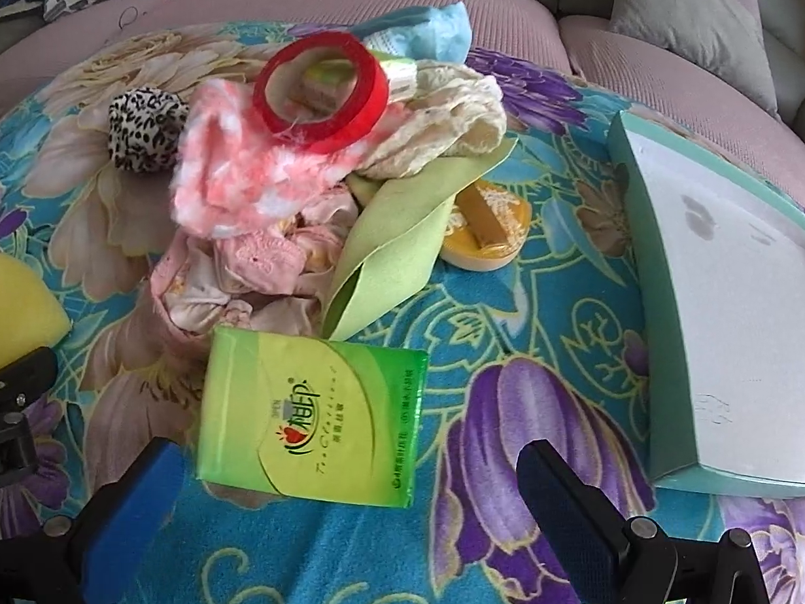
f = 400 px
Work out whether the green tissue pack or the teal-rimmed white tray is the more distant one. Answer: The teal-rimmed white tray.
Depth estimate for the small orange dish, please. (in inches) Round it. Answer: I'd estimate 6 inches.
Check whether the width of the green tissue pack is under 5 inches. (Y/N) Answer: Y
